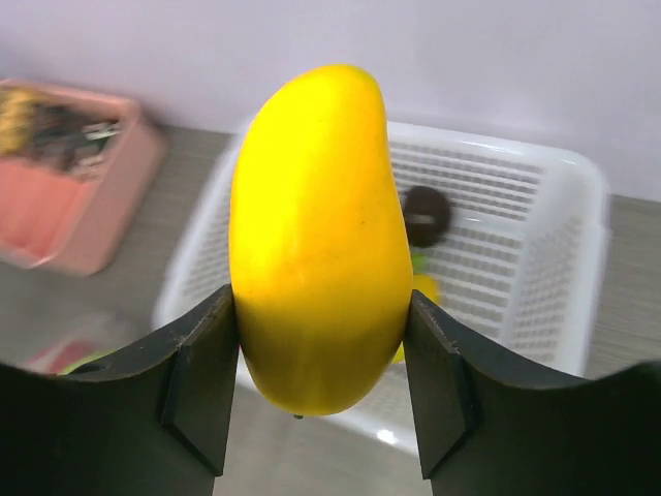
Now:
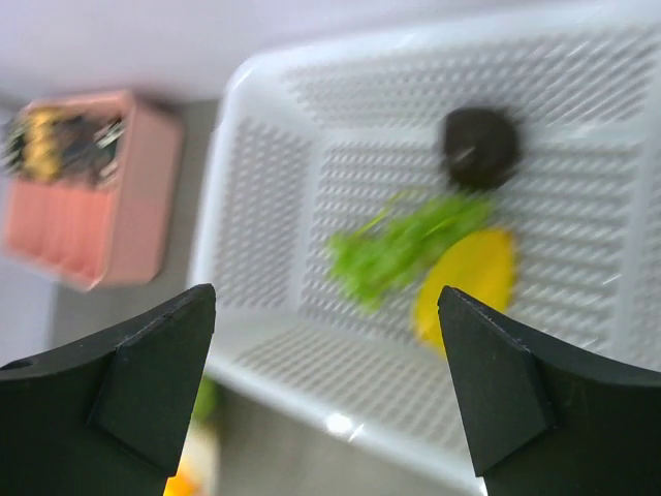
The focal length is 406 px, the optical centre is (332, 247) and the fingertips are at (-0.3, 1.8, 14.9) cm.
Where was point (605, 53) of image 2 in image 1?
[506, 174]
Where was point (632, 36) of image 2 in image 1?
[522, 169]
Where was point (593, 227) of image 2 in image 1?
[489, 288]
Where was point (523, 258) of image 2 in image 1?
[444, 300]
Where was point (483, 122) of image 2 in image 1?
[431, 198]
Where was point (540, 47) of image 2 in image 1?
[469, 160]
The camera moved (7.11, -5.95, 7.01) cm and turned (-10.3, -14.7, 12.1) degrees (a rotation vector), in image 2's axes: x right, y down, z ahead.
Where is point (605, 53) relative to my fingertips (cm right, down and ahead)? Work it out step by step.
Same point in image 1: (506, 174)
Lens distortion: small
With the camera's turn undone = (506, 174) rotated by (10.3, 14.7, -12.1) degrees = (631, 19)
Parallax in y = 19 - 53 = -34 px
Pixels from centre = 19 - 247 = -228 px
Depth = (focal length · move down - pixels from centre · move ahead) / parallax = (406 · (-5.95) - (-228) · 7.01) / (-34) = (-2415.7 - (-1598.28)) / (-34) = -817.42 / (-34) = 24.0 cm
Right of the camera ≈ 16.4 cm
Down from the camera ≈ -11.7 cm
Offset = (right, down, depth) - fingertips = (16.4, -11.7, 24.0) - (-0.3, 1.8, 14.9) = (16.7, -13.5, 9.1) cm
Between the fingers? no
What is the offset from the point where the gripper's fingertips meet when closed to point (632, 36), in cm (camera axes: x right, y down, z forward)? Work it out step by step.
Same point in image 1: (522, 169)
Lens distortion: small
With the camera's turn undone = (522, 169) rotated by (10.3, 14.7, -12.1) degrees = (653, 6)
Parallax in y = 6 - 36 = -30 px
Pixels from centre = 6 - 247 = -241 px
Depth = (focal length · move down - pixels from centre · move ahead) / parallax = (406 · (-5.95) - (-241) · 7.01) / (-30) = (-2415.7 - (-1689.41)) / (-30) = -726.29 / (-30) = 24.2 cm
Right of the camera ≈ 18.1 cm
Down from the camera ≈ -12.7 cm
Offset = (right, down, depth) - fingertips = (18.1, -12.7, 24.2) - (-0.3, 1.8, 14.9) = (18.4, -14.5, 9.3) cm
Between the fingers? no
